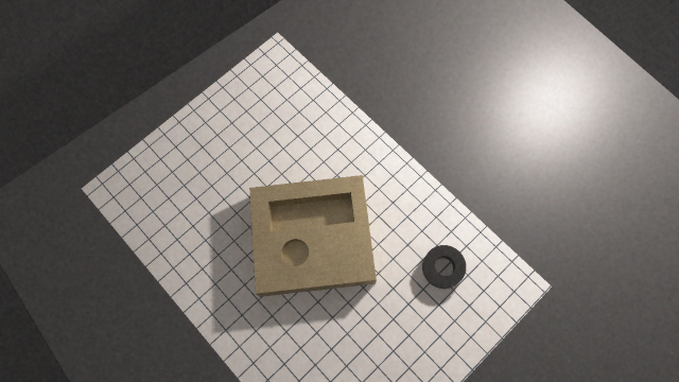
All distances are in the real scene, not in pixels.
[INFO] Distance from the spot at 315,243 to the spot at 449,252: 21.2 centimetres
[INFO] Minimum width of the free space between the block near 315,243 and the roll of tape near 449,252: 7.7 centimetres
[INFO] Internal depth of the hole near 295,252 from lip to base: 1.6 centimetres
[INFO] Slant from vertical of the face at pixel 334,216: 90°
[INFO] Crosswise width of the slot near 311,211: 5.0 centimetres
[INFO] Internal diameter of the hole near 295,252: 4.3 centimetres
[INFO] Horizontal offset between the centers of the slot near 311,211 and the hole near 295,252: 7.0 centimetres
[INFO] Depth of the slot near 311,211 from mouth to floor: 3.0 centimetres
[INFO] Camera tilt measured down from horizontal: 71°
